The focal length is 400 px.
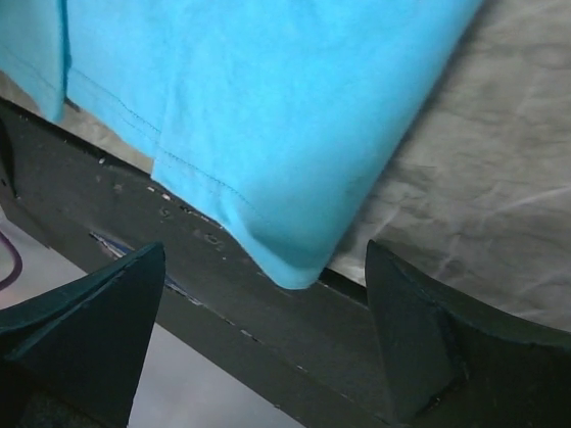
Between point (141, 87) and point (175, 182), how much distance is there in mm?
45

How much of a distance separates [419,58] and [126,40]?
0.126 m

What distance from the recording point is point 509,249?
12.1cm

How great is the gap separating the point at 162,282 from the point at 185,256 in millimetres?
75

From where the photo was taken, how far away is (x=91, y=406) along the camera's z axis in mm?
93

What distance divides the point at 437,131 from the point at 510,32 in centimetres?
3.0

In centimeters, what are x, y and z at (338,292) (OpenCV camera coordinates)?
(2.2, 3.3, 16.9)

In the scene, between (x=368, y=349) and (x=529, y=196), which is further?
(x=368, y=349)

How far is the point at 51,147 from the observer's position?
24.9 centimetres

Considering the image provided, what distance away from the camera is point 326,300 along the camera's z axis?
0.575ft

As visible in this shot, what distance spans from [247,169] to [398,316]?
0.271 feet

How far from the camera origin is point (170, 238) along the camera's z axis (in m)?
0.222

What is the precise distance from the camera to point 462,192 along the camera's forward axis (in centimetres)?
12.0

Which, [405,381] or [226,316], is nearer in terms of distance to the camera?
[405,381]

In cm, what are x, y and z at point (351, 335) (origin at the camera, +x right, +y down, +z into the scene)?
(2.9, 5.3, 17.6)

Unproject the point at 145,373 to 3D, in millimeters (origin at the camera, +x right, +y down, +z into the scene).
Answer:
(-125, 142, 356)

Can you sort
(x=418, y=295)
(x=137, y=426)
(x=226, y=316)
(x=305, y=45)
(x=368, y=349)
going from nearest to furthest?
(x=418, y=295)
(x=305, y=45)
(x=368, y=349)
(x=226, y=316)
(x=137, y=426)

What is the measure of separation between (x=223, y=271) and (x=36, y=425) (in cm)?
13.6

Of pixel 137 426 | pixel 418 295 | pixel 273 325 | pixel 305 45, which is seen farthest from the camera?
pixel 137 426

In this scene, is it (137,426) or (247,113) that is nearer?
(247,113)

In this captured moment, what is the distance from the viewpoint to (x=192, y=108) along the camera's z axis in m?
0.165

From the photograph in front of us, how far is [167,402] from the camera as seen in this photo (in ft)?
1.177

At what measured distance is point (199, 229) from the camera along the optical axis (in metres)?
0.203
